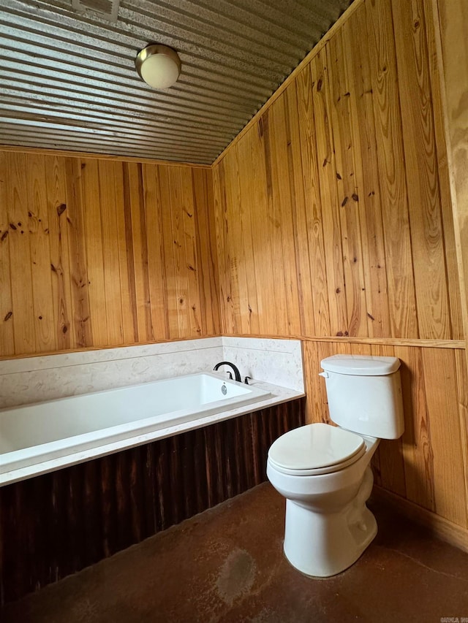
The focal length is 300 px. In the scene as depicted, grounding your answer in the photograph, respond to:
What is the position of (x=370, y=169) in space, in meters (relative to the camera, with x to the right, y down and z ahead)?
(0.67, -0.70, 1.48)

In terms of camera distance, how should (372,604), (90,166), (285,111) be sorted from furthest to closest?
(90,166)
(285,111)
(372,604)

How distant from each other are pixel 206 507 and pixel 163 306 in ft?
5.34

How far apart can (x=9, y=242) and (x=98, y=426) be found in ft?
5.00

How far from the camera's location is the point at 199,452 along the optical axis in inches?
63.1

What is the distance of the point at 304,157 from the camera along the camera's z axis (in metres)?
1.85

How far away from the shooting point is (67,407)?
2.17 m

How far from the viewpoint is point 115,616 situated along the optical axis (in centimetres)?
109

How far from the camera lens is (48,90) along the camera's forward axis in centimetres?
178

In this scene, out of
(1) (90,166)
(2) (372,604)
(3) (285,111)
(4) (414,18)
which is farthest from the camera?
(1) (90,166)

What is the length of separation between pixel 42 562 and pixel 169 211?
248cm

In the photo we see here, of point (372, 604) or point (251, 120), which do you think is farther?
point (251, 120)

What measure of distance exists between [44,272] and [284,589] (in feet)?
8.00

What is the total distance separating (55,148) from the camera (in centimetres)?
232

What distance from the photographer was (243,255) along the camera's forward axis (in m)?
2.53

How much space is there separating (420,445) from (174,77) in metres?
2.27

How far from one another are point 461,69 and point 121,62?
1626 mm

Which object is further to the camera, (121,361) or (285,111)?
(121,361)

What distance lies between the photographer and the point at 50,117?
6.57 ft

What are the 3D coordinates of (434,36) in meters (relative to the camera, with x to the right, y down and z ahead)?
(0.80, -1.10, 1.19)

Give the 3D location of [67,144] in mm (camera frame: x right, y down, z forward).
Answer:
(-1289, -1292, 2311)

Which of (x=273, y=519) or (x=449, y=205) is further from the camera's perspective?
(x=273, y=519)

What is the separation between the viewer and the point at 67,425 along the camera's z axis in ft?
7.06
